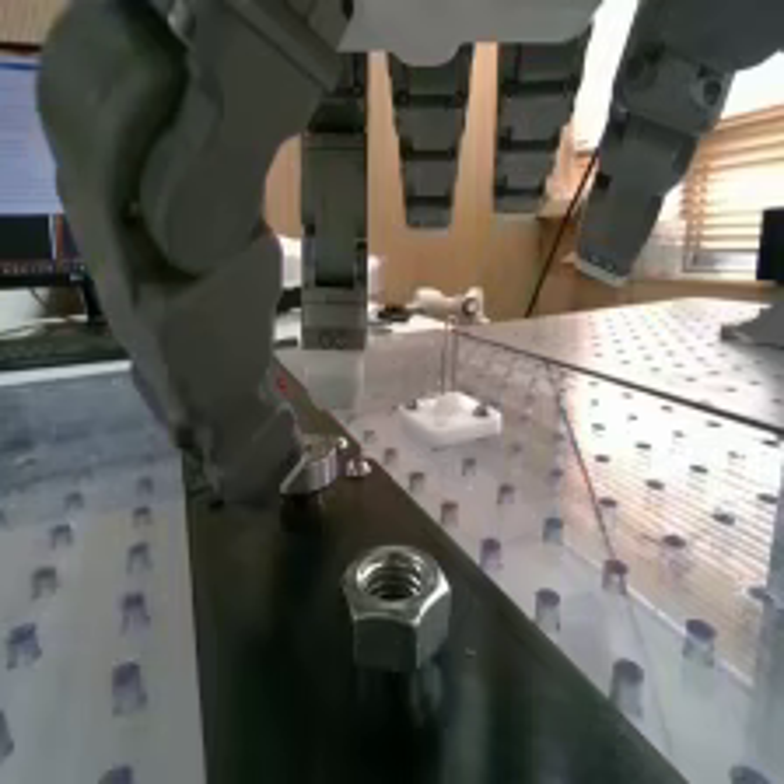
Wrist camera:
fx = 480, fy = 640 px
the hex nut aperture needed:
1.8 centimetres.
